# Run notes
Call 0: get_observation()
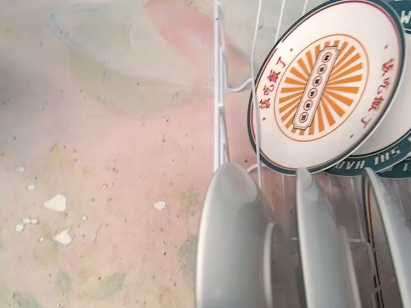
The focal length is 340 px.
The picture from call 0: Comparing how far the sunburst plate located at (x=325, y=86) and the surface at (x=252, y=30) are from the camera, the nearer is the sunburst plate located at (x=325, y=86).
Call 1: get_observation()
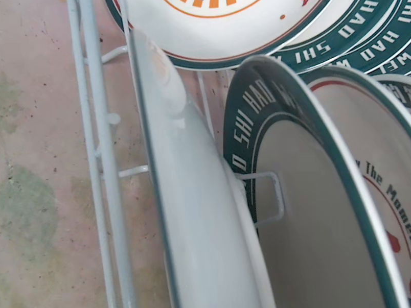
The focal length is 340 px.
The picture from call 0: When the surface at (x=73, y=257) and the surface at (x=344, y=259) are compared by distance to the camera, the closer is the surface at (x=344, y=259).
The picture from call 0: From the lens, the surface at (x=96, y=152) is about 39.3 centimeters away.
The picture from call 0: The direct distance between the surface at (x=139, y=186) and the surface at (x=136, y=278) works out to 9.0 centimeters.
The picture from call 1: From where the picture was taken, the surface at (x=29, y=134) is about 22.2 centimeters away.
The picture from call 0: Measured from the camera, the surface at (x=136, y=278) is 33.0 centimeters away.
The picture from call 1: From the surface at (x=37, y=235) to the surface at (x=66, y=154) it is 4.9 centimeters.
